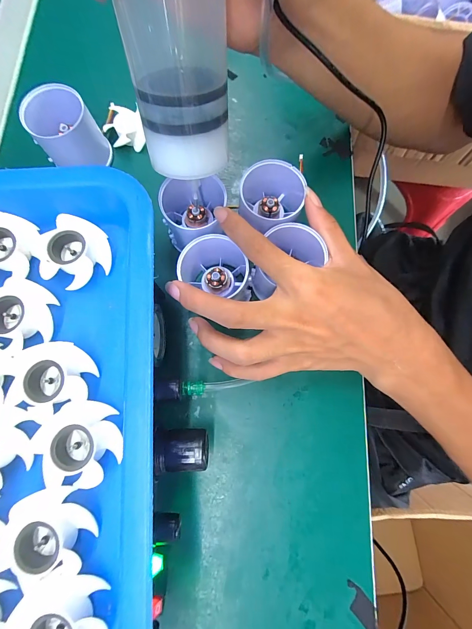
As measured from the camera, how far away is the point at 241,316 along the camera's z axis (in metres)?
0.177

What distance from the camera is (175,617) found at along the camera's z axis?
0.663ft

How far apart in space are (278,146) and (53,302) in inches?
9.88

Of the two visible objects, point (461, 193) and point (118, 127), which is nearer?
point (118, 127)

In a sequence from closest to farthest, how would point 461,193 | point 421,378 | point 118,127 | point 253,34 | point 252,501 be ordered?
point 253,34, point 421,378, point 252,501, point 118,127, point 461,193

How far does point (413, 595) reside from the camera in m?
0.776

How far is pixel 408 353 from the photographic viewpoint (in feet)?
0.627

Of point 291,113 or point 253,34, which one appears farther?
point 291,113

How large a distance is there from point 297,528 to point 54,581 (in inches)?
6.16

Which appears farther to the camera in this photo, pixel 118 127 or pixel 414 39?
pixel 118 127

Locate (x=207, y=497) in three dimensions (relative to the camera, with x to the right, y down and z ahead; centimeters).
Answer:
(-2.2, 14.0, 22.0)

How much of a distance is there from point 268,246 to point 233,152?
156 millimetres

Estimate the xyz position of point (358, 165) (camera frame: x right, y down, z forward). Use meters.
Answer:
(0.247, -0.301, 0.578)

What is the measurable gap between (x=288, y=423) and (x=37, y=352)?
7.19 inches

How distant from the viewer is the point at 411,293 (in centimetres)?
36.6

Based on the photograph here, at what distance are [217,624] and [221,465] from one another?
0.331 ft

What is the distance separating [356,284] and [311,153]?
0.172 meters

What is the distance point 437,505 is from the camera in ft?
1.610

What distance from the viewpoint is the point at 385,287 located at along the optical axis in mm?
192

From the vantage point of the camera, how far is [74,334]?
0.180 m

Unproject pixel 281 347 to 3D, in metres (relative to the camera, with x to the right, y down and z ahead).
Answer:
(0.031, 0.022, 0.194)

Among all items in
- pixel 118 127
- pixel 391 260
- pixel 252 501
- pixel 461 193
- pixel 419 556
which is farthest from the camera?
pixel 419 556

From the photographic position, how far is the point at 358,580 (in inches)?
8.21
